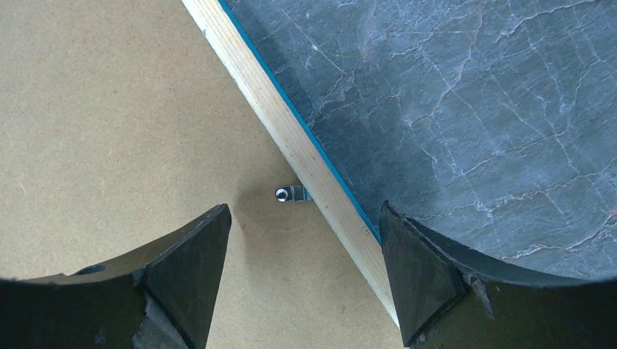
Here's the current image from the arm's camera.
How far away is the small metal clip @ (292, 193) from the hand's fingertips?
1.2 centimeters
